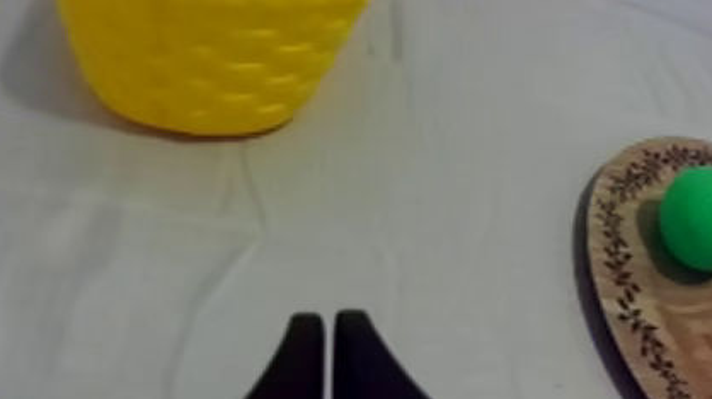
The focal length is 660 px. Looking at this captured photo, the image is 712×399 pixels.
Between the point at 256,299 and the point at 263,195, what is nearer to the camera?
the point at 256,299

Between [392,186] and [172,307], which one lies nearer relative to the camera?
[172,307]

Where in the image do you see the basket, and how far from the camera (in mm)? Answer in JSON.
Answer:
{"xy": [213, 12], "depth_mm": 321}

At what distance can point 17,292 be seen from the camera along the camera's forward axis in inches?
11.95

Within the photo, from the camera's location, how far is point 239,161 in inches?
15.83

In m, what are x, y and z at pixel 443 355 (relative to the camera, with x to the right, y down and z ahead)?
(0.046, 0.080, 0.333)

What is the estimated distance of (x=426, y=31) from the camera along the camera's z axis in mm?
560

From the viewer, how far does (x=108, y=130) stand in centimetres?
39.6

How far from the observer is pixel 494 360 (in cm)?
33.6

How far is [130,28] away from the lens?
1.078ft

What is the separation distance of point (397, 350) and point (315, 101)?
0.20 metres

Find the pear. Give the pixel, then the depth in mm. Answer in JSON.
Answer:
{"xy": [702, 219], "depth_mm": 379}

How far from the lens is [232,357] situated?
307mm

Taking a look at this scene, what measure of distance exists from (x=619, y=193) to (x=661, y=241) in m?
0.04

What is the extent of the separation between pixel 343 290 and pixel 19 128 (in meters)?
0.23

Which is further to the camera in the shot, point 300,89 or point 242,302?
point 300,89

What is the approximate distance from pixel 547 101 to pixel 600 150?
64mm

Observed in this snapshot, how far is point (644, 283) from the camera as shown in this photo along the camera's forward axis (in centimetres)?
38.6

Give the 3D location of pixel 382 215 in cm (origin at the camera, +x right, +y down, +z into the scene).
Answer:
(1.6, 1.0, 39.5)
